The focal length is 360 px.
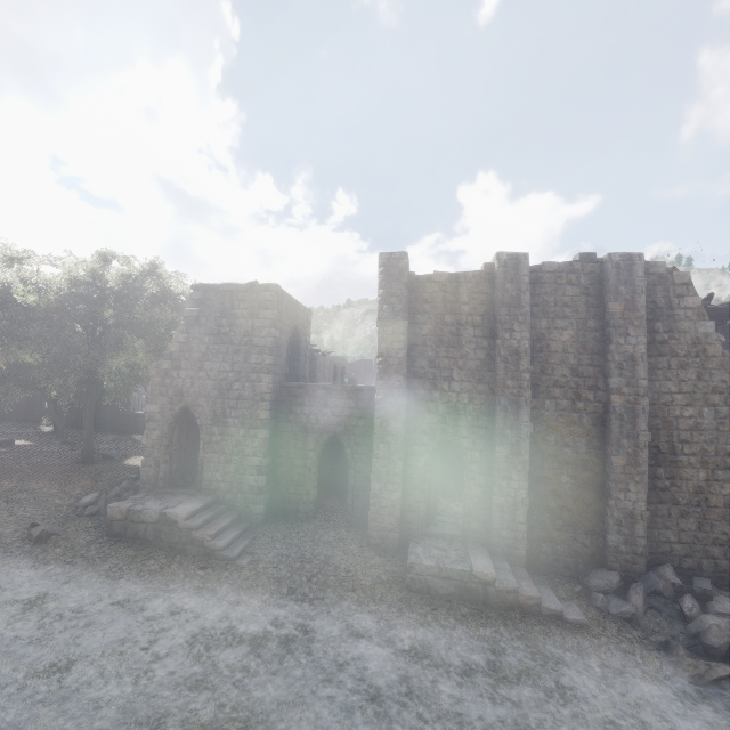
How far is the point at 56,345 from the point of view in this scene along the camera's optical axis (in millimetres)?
19359

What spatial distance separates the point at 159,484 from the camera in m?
16.8

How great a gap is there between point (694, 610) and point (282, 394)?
17087 mm

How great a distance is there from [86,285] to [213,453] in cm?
1190

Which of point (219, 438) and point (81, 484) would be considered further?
point (81, 484)

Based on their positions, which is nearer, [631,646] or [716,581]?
[631,646]

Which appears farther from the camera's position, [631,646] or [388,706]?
[631,646]

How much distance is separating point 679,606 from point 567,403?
24.8 feet

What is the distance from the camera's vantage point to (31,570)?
492 inches

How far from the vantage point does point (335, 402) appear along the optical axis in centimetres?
1722

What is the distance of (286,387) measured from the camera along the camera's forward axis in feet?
57.5

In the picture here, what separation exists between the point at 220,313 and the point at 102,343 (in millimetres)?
8557

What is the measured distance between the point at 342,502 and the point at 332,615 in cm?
700

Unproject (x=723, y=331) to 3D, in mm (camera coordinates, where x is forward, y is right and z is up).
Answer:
(21609, 21238, 1992)

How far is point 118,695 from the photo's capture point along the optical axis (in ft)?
29.0

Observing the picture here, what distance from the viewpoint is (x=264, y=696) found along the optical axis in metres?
9.16

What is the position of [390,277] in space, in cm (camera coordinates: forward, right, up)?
(1599, 112, 382)

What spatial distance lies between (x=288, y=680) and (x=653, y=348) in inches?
665

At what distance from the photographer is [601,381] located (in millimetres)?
14680

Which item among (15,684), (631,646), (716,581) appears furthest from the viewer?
(716,581)

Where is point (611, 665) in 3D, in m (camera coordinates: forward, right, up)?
(10.80, 7.30, -8.89)

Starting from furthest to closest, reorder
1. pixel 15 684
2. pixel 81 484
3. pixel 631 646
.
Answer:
1. pixel 81 484
2. pixel 631 646
3. pixel 15 684

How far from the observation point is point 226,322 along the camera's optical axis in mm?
17000
